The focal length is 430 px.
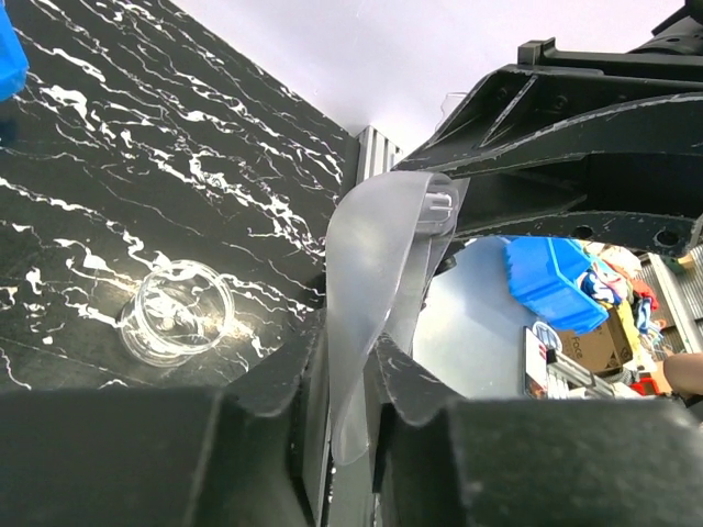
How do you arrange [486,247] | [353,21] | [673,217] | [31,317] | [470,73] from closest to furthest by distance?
[673,217] → [31,317] → [353,21] → [470,73] → [486,247]

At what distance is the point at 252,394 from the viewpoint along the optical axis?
3.13 inches

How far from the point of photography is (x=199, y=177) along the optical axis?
1.667 ft

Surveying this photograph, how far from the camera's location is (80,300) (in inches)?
14.60

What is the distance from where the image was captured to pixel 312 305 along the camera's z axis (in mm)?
542

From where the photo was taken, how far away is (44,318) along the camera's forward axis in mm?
347

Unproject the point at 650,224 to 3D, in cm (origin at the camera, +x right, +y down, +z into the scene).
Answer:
(12.6, -1.8, 18.0)

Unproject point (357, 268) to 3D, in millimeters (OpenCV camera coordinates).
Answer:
(1, 0, 135)

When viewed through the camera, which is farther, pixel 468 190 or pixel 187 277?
pixel 187 277

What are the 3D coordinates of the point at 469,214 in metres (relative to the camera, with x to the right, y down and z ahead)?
(0.055, -0.025, 0.202)

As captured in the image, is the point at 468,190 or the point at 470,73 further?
the point at 470,73

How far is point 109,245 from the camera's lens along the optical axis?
1.333 feet

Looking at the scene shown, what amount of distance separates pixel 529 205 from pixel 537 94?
50mm

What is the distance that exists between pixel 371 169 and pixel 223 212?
32.2cm

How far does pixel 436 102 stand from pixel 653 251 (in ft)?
2.094

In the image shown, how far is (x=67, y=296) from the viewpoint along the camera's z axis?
1.196 ft

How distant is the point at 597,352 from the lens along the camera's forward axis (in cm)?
245.3

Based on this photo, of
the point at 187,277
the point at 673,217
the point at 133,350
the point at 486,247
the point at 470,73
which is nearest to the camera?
the point at 673,217

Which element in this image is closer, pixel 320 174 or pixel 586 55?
pixel 586 55

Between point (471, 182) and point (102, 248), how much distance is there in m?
0.349

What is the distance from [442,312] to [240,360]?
14.93 inches

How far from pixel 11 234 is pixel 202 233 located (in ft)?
0.561

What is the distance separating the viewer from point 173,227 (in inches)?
18.05
